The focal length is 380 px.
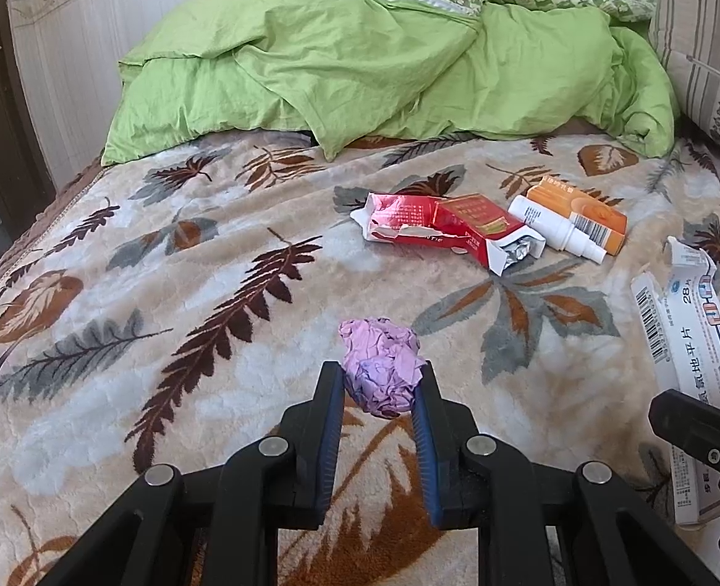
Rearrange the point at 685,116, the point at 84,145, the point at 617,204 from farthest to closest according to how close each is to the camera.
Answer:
the point at 84,145
the point at 685,116
the point at 617,204

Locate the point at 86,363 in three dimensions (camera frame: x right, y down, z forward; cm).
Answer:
(-21.3, 5.7, 23.7)

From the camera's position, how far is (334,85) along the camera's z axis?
472mm

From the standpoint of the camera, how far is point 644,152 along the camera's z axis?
46.5 cm

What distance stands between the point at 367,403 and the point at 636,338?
0.22 meters

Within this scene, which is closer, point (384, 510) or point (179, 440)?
point (384, 510)

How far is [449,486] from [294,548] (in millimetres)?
118

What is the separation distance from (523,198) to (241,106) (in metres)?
0.42

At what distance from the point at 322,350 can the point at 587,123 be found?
2.127 ft

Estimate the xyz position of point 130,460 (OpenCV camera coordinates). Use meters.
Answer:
(-0.136, 0.099, 0.179)

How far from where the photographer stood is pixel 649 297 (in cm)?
12.4

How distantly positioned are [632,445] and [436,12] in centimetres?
62.3

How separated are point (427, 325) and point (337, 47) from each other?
1.394ft

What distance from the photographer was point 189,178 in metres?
0.48

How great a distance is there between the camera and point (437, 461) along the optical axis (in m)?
0.08

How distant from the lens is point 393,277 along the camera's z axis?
0.960 feet

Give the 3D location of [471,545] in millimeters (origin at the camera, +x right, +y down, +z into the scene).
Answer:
(48, 114, 139)

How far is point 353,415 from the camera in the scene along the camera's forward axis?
204 mm

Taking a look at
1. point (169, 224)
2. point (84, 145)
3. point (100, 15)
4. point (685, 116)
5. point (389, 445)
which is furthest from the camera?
point (84, 145)

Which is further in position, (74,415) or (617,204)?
(617,204)

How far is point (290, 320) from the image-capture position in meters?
0.26

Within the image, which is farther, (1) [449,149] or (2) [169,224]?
(1) [449,149]

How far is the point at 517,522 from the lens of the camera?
5.5 cm
